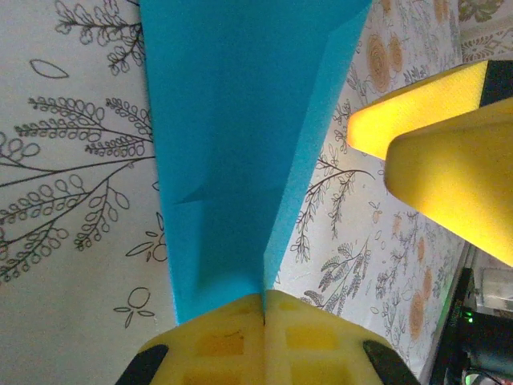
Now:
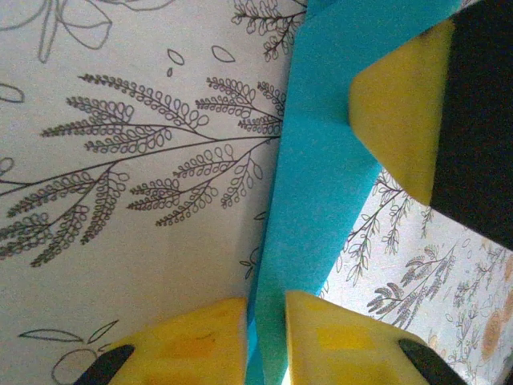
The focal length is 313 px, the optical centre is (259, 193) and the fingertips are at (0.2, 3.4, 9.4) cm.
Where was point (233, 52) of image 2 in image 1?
[64, 66]
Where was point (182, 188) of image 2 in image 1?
[10, 236]
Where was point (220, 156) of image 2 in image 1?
[65, 189]
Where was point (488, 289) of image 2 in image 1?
[406, 274]
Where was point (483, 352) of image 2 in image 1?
[412, 334]
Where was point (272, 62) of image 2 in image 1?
[123, 75]
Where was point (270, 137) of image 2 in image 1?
[133, 159]
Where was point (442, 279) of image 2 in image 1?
[361, 275]
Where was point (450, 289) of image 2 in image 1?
[370, 282]
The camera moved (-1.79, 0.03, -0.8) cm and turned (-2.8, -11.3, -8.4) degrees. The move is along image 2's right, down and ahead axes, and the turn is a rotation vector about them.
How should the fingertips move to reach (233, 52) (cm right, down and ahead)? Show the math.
Same point in image 1: (64, 66)
Lens distortion: small
Corrected for the turn = (64, 66) rotated by (2.8, 11.3, 8.4) degrees = (157, 39)
Shift in x = 157 − 233 = -76 px
Pixels from centre = 157 − 259 = -102 px
Depth = (focal length × move right − pixels from centre × move ahead) / shift = (313 × (-1.79) − (-102) × (-0.8)) / (-76) = (-560.27 − 81.6) / (-76) = -641.87 / (-76) = 8.4 cm
Right of the camera = (x − centre x) × depth / focal length = (233 − 259) × 8.4 / 313 = -0.7 cm
Down from the camera = (y − centre y) × depth / focal length = (52 − 193) × 8.4 / 313 = -3.8 cm
From the fingertips = (right, down, depth) − fingertips = (-0.7, -3.8, 8.4) − (0.2, 3.4, 9.4) = (-0.9, -7.2, -1.0) cm
Would the fingertips close on that exact spot? no
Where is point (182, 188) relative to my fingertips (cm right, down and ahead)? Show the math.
Same point in image 1: (10, 236)
Lens distortion: small
Corrected for the turn = (10, 236) rotated by (2.8, 11.3, 8.4) degrees = (96, 188)
Shift in x = 96 − 182 = -86 px
Pixels from centre = 96 − 259 = -163 px
Depth = (focal length × move right − pixels from centre × move ahead) / shift = (313 × (-1.79) − (-163) × (-0.8)) / (-86) = (-560.27 − 130.4) / (-86) = -690.67 / (-86) = 8.0 cm
Right of the camera = (x − centre x) × depth / focal length = (182 − 259) × 8.0 / 313 = -2.0 cm
Down from the camera = (y − centre y) × depth / focal length = (188 − 193) × 8.0 / 313 = -0.1 cm
From the fingertips = (right, down, depth) − fingertips = (-2.0, -0.1, 8.0) − (0.2, 3.4, 9.4) = (-2.2, -3.5, -1.4) cm
Would the fingertips close on that exact spot? no
